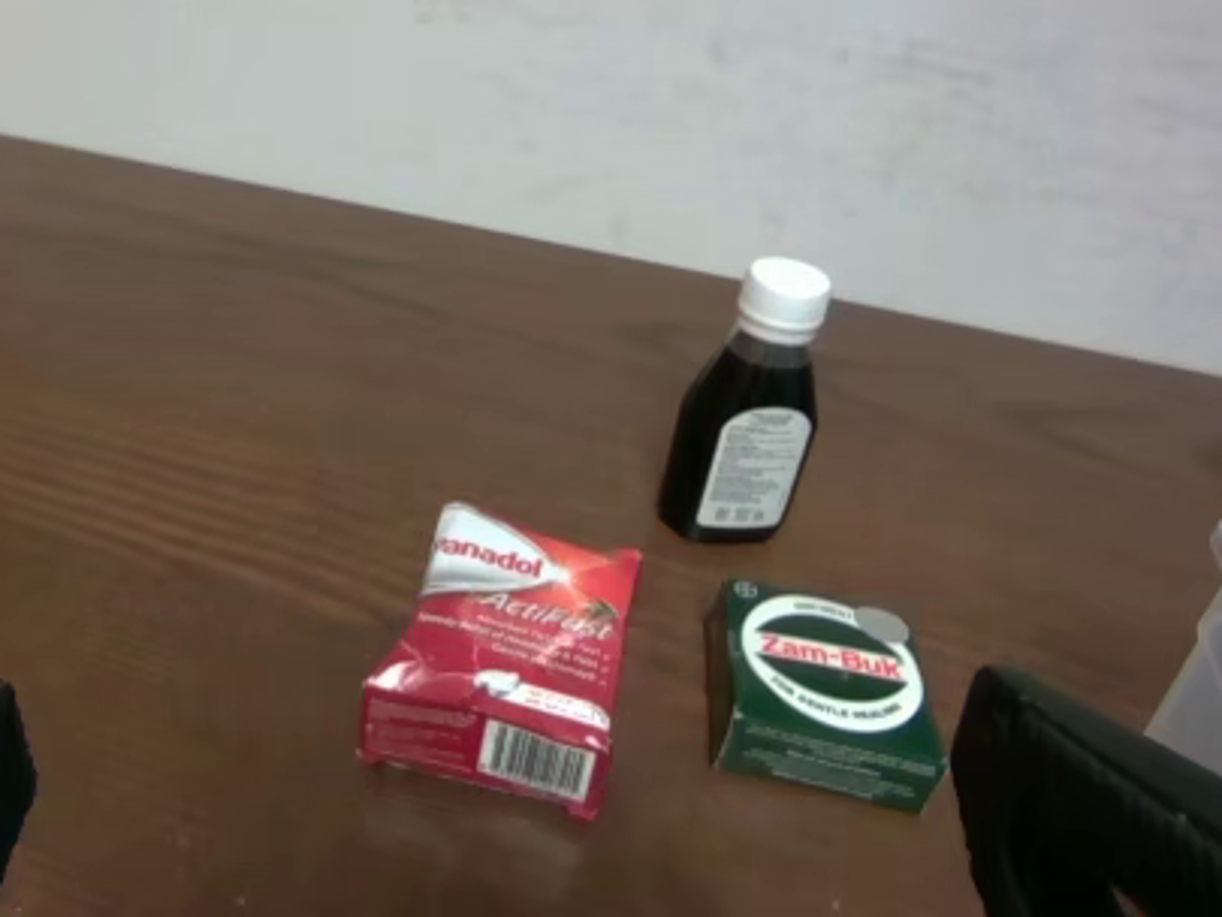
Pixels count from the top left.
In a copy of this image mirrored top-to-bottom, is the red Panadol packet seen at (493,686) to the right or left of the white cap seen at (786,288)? left
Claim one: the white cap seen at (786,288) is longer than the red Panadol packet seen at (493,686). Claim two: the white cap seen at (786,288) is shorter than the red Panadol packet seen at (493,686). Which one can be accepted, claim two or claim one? claim two
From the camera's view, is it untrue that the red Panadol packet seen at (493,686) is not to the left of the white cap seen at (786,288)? yes
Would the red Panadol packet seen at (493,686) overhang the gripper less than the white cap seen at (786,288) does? no
